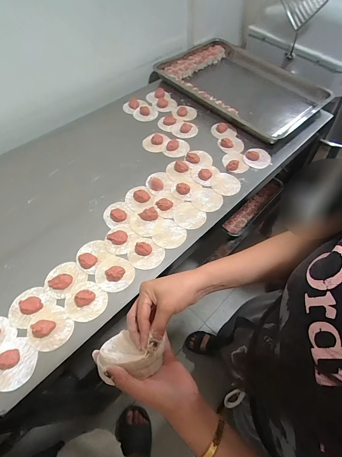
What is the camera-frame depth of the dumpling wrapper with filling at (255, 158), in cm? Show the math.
Edge pixels: (243, 158), (271, 158)
Real span across the view ≈ 8.7 cm
Apparent span = 271 - 243 = 28 px
Focal length ≈ 260 px
Distance = focal length · real span / apparent span = 260 · 8.7 / 28 = 80.8 cm
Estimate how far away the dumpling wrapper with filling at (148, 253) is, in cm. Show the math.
Edge pixels: (127, 254), (165, 253)
Real span across the view ≈ 8.8 cm
Apparent span = √((165 - 127)² + (254 - 253)²) = 38 px
Distance = focal length · real span / apparent span = 260 · 8.8 / 38 = 60.2 cm
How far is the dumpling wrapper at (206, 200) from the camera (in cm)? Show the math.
Edge pixels: (195, 193), (219, 209)
Real span across the view ≈ 7.6 cm
Apparent span = √((219 - 195)² + (209 - 193)²) = 29 px
Distance = focal length · real span / apparent span = 260 · 7.6 / 29 = 68.1 cm
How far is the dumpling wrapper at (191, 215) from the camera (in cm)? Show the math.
Edge pixels: (172, 215), (206, 215)
Real span across the view ≈ 8.8 cm
Apparent span = 206 - 172 = 34 px
Distance = focal length · real span / apparent span = 260 · 8.8 / 34 = 67.3 cm
